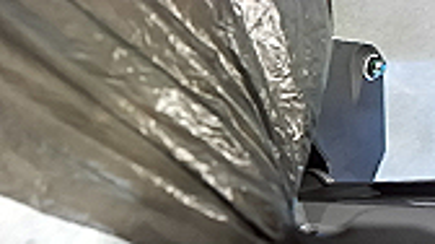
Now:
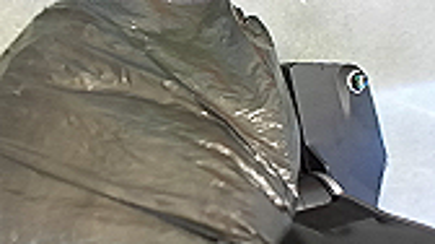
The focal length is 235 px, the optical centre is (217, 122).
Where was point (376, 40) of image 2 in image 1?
[388, 13]
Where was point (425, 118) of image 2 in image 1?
[415, 102]
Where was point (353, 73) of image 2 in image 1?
[370, 57]
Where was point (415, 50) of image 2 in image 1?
[423, 29]
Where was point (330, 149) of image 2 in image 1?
[332, 141]
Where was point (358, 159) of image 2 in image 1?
[357, 153]
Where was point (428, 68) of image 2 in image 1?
[430, 51]
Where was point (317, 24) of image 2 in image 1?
out of view
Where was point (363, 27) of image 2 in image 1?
out of view
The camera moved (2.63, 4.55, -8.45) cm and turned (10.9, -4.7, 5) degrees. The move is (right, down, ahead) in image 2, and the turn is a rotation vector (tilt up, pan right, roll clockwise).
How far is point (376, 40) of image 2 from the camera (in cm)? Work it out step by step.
In image 1: (388, 13)
Lens distortion: small
With the camera's turn undone = (388, 13) rotated by (-10.9, 4.7, -5) degrees = (397, 44)
Parallax in x = 397 − 376 = 21 px
Pixels from centre = 397 − 217 = 180 px
Depth = (focal length × move right − pixels from centre × move ahead) ÷ parallax = (235 × 2.63 − 180 × (-8.45)) ÷ 21 = (618.05 − (-1521)) ÷ 21 = 2139.05 ÷ 21 = 101.9 cm
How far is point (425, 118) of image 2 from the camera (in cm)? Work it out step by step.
In image 1: (415, 102)
Lens distortion: small
With the camera's turn undone = (415, 102) rotated by (-10.9, 4.7, -5) degrees = (448, 128)
Parallax in x = 448 − 425 = 23 px
Pixels from centre = 448 − 217 = 231 px
Depth = (focal length × move right − pixels from centre × move ahead) ÷ parallax = (235 × 2.63 − 231 × (-8.45)) ÷ 23 = (618.05 − (-1951.95)) ÷ 23 = 2570 ÷ 23 = 111.7 cm
